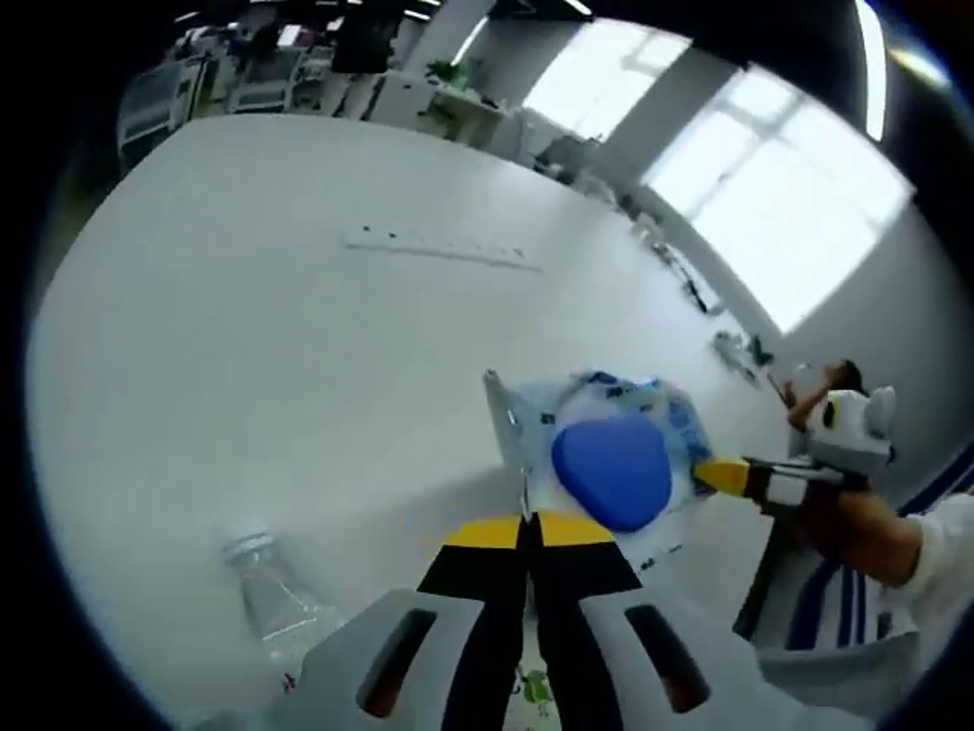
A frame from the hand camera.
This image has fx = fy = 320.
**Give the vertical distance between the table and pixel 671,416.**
Its height is 8.7 centimetres.

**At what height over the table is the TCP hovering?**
I'd estimate 9.2 centimetres.

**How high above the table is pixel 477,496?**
It's 0.0 centimetres up.

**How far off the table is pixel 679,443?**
It's 8.3 centimetres up.

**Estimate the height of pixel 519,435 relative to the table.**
Its height is 9.0 centimetres.

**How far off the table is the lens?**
The camera is at 20.4 centimetres.

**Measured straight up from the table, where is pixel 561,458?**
It's 8.9 centimetres up.

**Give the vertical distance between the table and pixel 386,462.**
Its height is 0.0 centimetres.

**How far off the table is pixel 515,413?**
Its height is 9.2 centimetres.

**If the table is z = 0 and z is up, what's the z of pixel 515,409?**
Its height is 9.2 centimetres.

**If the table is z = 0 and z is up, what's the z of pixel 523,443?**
Its height is 9.0 centimetres.

